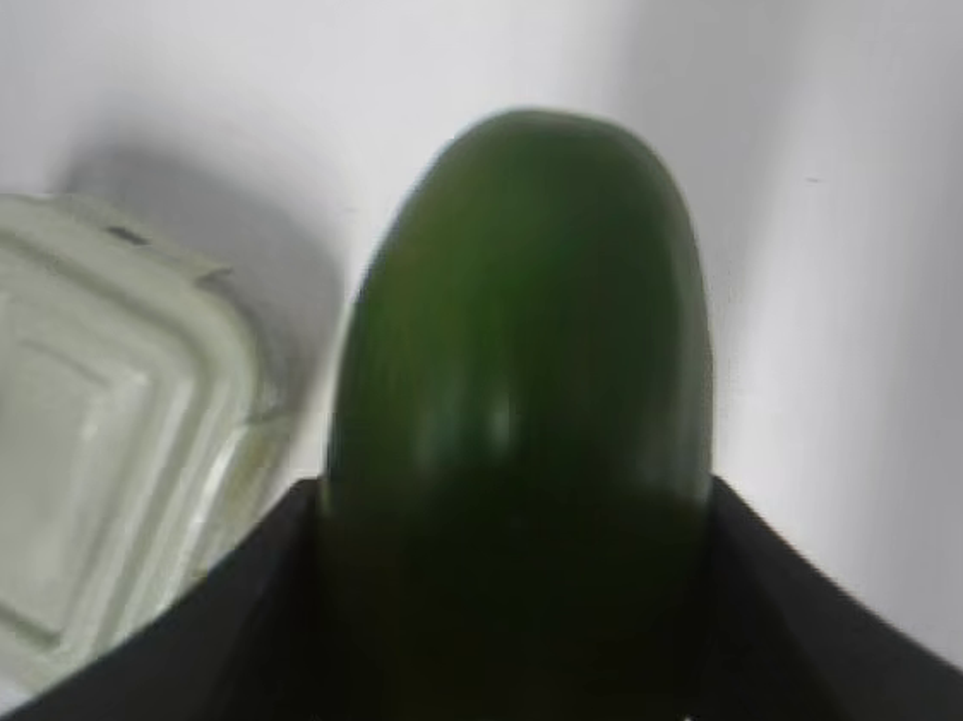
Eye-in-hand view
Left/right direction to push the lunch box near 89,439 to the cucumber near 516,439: right.
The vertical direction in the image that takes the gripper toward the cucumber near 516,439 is up.
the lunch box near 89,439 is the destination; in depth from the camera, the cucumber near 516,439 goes farther
